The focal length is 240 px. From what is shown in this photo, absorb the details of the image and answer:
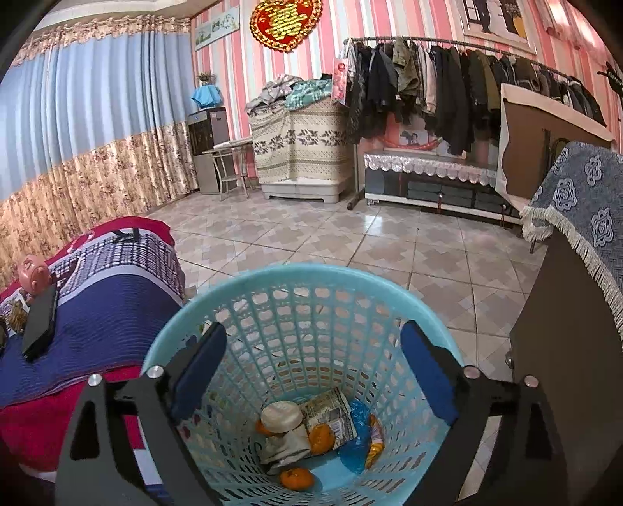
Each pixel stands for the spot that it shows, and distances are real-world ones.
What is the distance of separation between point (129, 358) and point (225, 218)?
181.0 centimetres

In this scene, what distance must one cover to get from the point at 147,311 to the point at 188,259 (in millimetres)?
1230

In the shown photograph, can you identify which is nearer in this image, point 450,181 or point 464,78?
point 464,78

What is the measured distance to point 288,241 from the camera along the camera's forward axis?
1.404 m

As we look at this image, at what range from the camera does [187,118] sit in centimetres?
225.6

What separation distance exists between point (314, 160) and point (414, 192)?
791mm

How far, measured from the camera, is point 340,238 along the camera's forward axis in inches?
54.66

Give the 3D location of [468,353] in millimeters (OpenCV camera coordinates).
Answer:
(523, 327, 632)

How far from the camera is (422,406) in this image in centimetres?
16.1

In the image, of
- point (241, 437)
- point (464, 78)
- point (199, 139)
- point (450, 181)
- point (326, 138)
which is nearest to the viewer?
point (241, 437)

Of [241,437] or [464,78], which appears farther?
[464,78]

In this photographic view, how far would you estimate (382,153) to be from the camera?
1.639 metres

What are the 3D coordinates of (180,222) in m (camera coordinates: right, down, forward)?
(-1.179, -0.294, 1.895)

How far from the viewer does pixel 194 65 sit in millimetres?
2075

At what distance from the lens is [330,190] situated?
6.034 ft

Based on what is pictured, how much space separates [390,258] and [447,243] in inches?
16.53

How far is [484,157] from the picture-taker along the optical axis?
58.10 inches

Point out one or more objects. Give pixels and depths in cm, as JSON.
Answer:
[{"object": "blue laundry-style basket", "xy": [304, 281], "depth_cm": 25.7}, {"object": "crumpled wrapper", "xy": [331, 417], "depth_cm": 28.9}, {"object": "pale round lid", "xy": [281, 417], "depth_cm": 28.7}]
